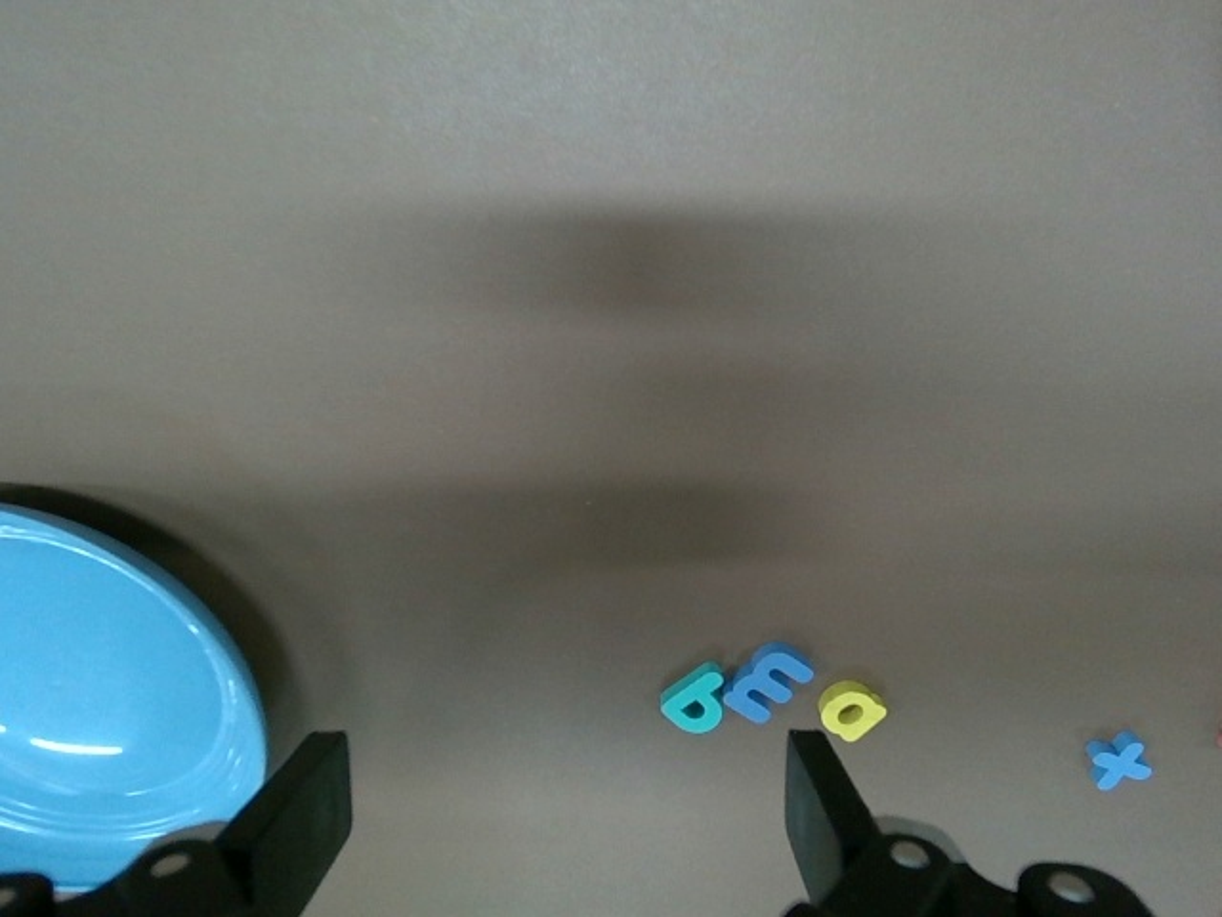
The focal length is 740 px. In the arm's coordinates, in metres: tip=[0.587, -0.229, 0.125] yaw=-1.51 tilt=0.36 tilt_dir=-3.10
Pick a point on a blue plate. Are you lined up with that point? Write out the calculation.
Blue plate: pixel (94, 705)
Where the gripper would land: (590, 481)
Error right in the picture ≈ -0.220 m
Error up in the picture ≈ -0.100 m
Picture right, in the arm's axes = (cos(yaw), sin(yaw)) = (cos(-1.51), sin(-1.51)) = (0.061, -0.998)
Picture up, in the arm's axes = (-sin(yaw), cos(yaw)) = (0.998, 0.061)
Move = error right * picture right + error up * picture up = -0.220 * (0.061, -0.998) + (-0.100) * (0.998, 0.061) = (-0.113, 0.213) m
Target = tip + move = (0.587, -0.229) + (-0.113, 0.213) = (0.474, -0.016) m
Length of the move = sqrt((-0.113)^2 + 0.213^2) = 0.241 m
Lined up (within 0.02 m)? 0.241 >= 0.02, so no
